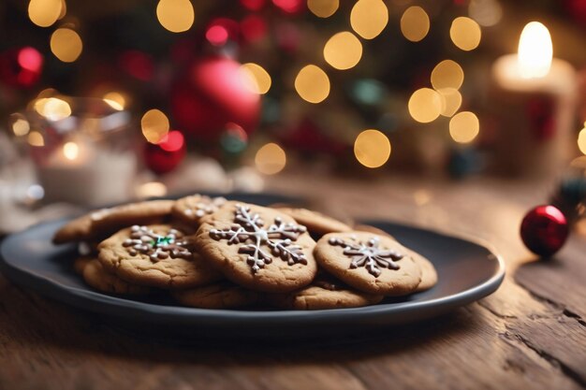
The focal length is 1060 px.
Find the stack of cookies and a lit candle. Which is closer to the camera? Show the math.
Stack of cookies: pixel (241, 256), depth ≈ 56.1 cm
Lit candle: pixel (534, 106), depth ≈ 95.5 cm
Depths: 56.1 < 95.5
Closer: stack of cookies
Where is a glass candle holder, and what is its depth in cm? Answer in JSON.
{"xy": [79, 149], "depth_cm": 81.2}
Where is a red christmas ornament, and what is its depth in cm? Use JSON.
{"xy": [213, 99], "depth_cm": 96.9}
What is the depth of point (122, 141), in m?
0.831
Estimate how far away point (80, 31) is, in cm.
110.2
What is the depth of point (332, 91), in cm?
107.3
